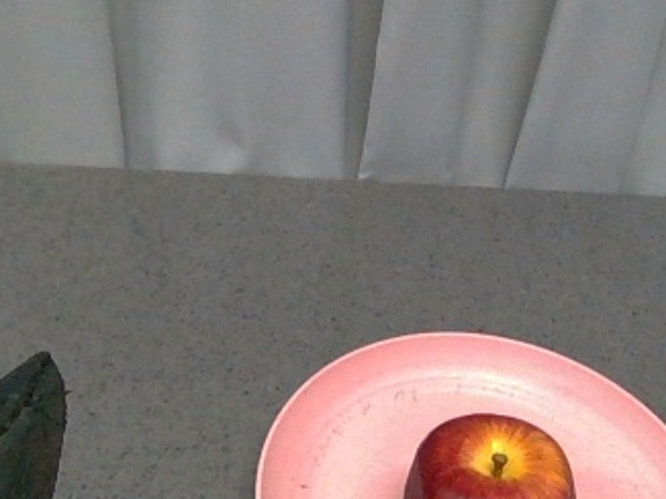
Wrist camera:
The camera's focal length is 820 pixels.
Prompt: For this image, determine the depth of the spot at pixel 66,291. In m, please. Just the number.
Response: 0.56

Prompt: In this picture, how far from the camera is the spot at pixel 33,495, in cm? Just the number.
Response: 9

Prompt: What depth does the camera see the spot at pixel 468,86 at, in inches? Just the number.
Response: 26

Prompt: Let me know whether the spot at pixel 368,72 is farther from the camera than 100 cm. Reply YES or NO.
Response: NO.

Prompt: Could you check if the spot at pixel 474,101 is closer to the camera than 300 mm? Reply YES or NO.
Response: NO.

